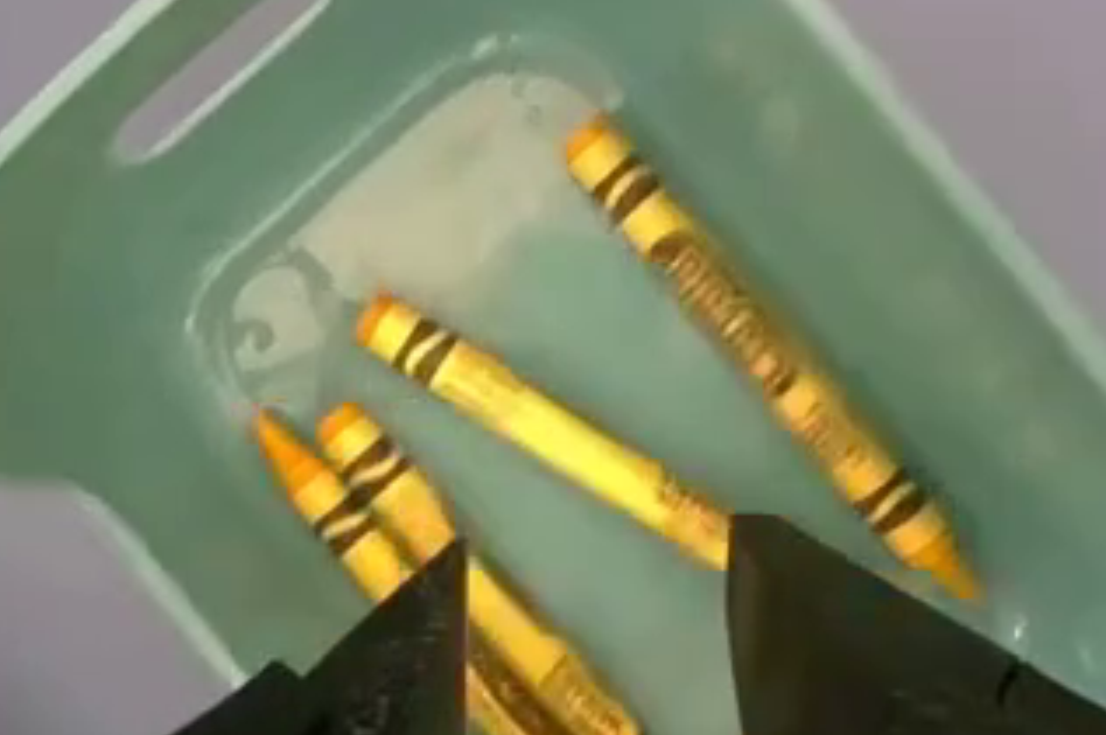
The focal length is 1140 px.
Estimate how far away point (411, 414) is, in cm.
18.3
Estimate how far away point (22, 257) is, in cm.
13.7
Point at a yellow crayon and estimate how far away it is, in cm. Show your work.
Position in the image: (810, 407)
Edges: (579, 134), (971, 596)
Apparent size = sqrt((971 - 579)^2 + (596 - 134)^2) = 606 px
Physical size: about 8.9 cm
Distance = focal length * physical size / apparent size = 1140 * 8.9 / 606 = 16.7 cm
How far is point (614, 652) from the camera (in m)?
0.185
